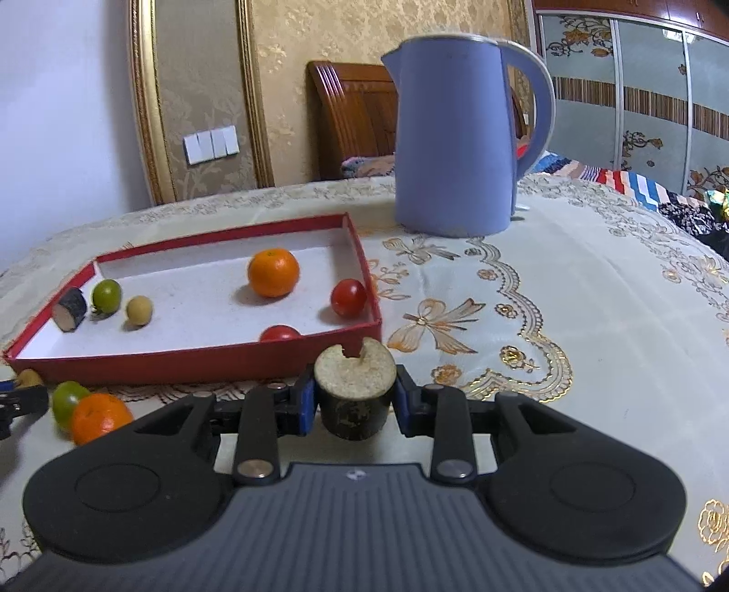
how far between the upright cane stub near 354,387 and the spot at pixel 484,79
340 mm
how far between the spot at pixel 344,286 and the spot at pixel 546,316
153 mm
how far between the spot at pixel 321,251 and the spot at pixel 601,106
3508 mm
how far between the spot at pixel 442,339 and the spot at pixel 122,332
266 mm
